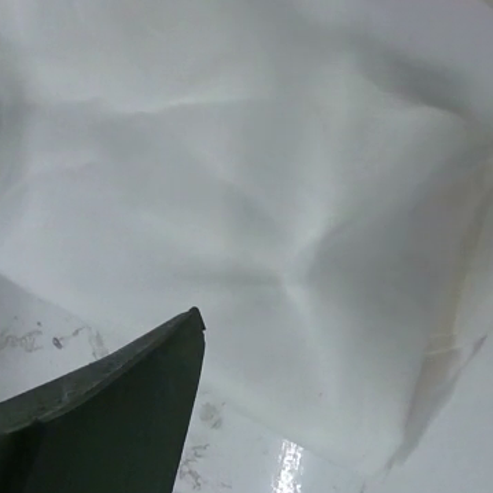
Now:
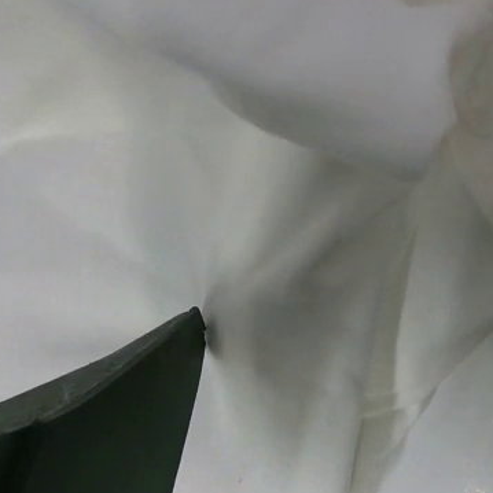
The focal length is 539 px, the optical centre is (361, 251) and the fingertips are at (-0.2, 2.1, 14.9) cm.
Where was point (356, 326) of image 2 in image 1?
[430, 273]
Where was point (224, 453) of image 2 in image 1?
[312, 371]
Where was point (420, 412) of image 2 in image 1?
[472, 355]
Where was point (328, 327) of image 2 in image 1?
[408, 271]
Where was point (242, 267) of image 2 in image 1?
[345, 215]
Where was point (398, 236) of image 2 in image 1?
[473, 200]
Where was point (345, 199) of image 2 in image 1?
[438, 162]
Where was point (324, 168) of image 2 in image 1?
[431, 130]
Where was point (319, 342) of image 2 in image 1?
[398, 284]
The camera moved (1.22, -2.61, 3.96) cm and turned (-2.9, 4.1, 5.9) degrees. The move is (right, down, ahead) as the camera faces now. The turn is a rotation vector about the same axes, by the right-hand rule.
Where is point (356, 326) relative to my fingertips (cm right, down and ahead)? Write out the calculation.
Same point in image 1: (430, 273)
Lens distortion: small
Without the rotation = (430, 273) rotated by (2.9, -4.1, -5.9) degrees = (392, 241)
Disparity in y = 241 - 326 = -85 px
Pixels from centre = 241 - 251 = -10 px
Depth = (focal length * move down - pixels from centre * move ahead) / disparity = (539 * (-2.61) - (-10) * 3.96) / (-85) = (-1406.79 - (-39.6)) / (-85) = -1367.19 / (-85) = 16.1 cm
Right of the camera = (x - centre x) * depth / focal length = (356 - 361) * 16.1 / 539 = -0.1 cm
Down from the camera = (y - centre y) * depth / focal length = (326 - 251) * 16.1 / 539 = 2.2 cm
Offset = (right, down, depth) - fingertips = (-0.1, 2.2, 16.1) - (-0.2, 2.1, 14.9) = (0.1, 0.1, 1.2) cm
If I closed now, would that point be between the fingertips? maybe
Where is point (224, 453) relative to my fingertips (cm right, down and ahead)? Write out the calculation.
Same point in image 1: (312, 371)
Lens distortion: small
Without the rotation = (312, 371) rotated by (2.9, -4.1, -5.9) degrees = (285, 350)
Disparity in y = 350 - 453 = -103 px
Pixels from centre = 350 - 251 = 99 px
Depth = (focal length * move down - pixels from centre * move ahead) / disparity = (539 * (-2.61) - 99 * 3.96) / (-103) = (-1406.79 - 392.04) / (-103) = -1798.83 / (-103) = 17.5 cm
Right of the camera = (x - centre x) * depth / focal length = (224 - 361) * 17.5 / 539 = -4.4 cm
Down from the camera = (y - centre y) * depth / focal length = (453 - 251) * 17.5 / 539 = 6.6 cm
Offset = (right, down, depth) - fingertips = (-4.4, 6.6, 17.5) - (-0.2, 2.1, 14.9) = (-4.2, 4.5, 2.6) cm
If I closed now, would that point be between the fingertips? no
